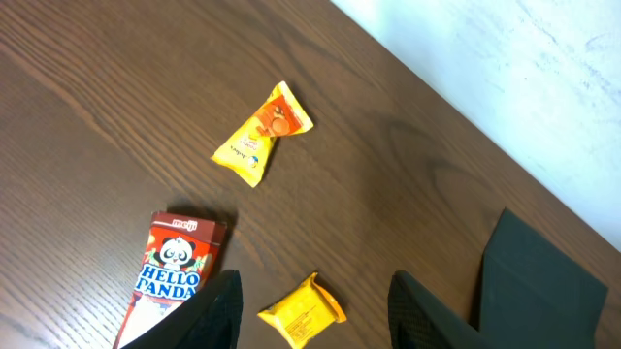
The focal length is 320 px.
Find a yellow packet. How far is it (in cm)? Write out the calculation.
Position in the image: (278, 120)
Endpoints: (235, 170), (297, 103)
Size in pixels = √((297 − 235)² + (170 − 103)²) = 91 px
True size ≈ 11.1 cm
Distance from the camera = focal length × true size / size in pixels = 320 × 11.1 / 91 = 39.0 cm
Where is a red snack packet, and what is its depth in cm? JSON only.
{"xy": [186, 237], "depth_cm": 31.5}
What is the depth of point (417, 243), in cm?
41.6
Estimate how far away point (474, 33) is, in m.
0.38
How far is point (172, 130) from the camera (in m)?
0.38
